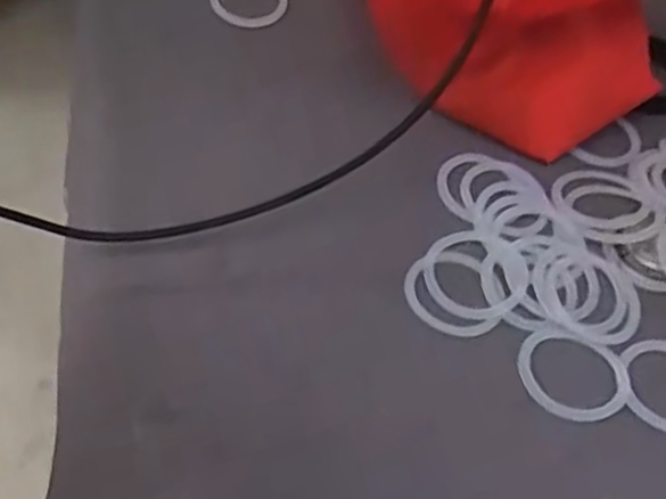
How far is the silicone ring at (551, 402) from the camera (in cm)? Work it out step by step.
Edge pixels: (518, 374), (627, 374)
Actual span: about 6.0 cm
Span in pixels = 627 - 518 = 109 px
Focal length: about 810 px
Depth = focal length * actual span / span in pixels = 810 * 6.0 / 109 = 44.6 cm
